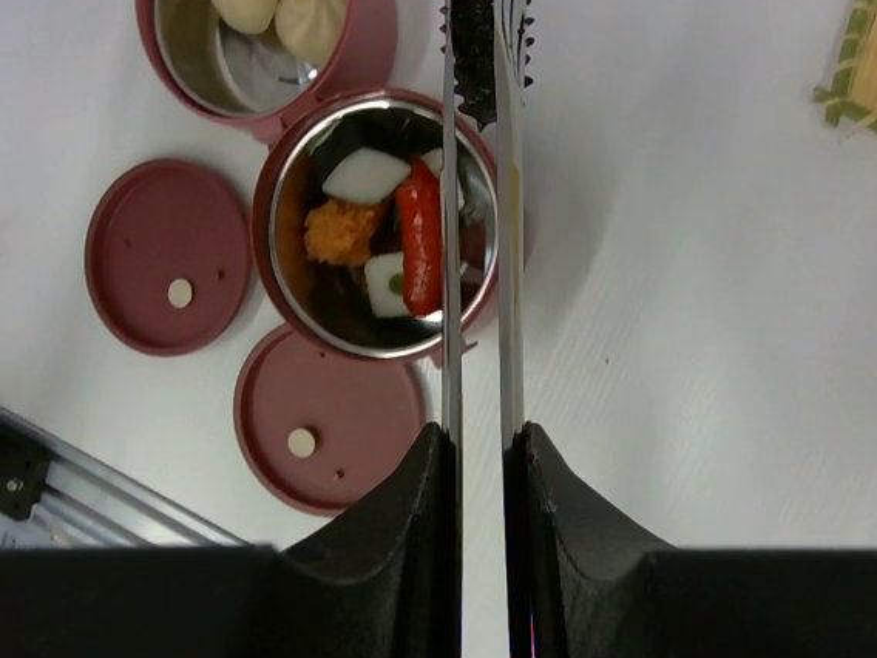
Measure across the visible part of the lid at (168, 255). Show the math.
Real size ≈ 14.1 cm
Edge pixels: (168, 159), (168, 354)
Size in the image = 354 - 159 = 195 px
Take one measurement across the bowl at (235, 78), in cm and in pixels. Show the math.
Real size ≈ 14.7 cm
Edge pixels: (152, 62), (392, 62)
Size in the image = 392 - 152 = 240 px
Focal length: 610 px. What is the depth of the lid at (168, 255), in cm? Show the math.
Depth = focal length * real size / size in the image = 610 * 14.1 / 195 = 44.1 cm
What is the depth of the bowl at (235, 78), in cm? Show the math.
Depth = focal length * real size / size in the image = 610 * 14.7 / 240 = 37.4 cm
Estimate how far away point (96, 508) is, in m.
0.497
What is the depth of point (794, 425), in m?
0.366
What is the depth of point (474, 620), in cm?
43.0
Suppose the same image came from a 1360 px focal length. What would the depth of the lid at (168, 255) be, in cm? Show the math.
Depth = focal length * real size / size in the image = 1360 * 14.1 / 195 = 98.3 cm
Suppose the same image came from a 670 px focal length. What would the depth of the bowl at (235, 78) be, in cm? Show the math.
Depth = focal length * real size / size in the image = 670 * 14.7 / 240 = 41.0 cm
